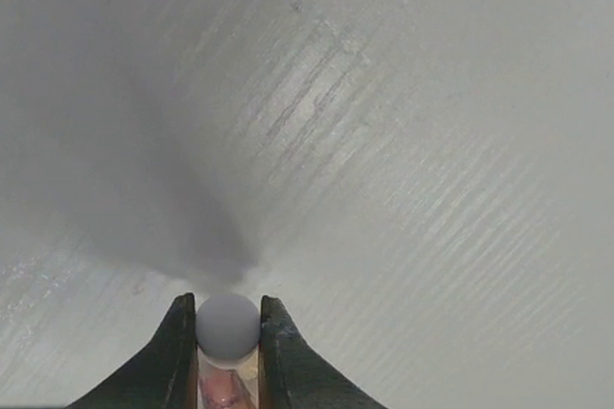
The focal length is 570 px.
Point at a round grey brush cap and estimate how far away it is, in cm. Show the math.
Pixel: (227, 317)
Opposite edges: (228, 294), (228, 367)
Span in pixels = 367 − 294 = 73 px
Real span ≈ 1.7 cm
Distance = focal length × real span ÷ span in pixels = 570 × 1.7 ÷ 73 = 13.3 cm
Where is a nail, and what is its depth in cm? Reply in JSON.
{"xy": [221, 385], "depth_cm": 16.6}
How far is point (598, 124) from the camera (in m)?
0.152
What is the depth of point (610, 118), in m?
0.151
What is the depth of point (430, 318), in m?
0.177
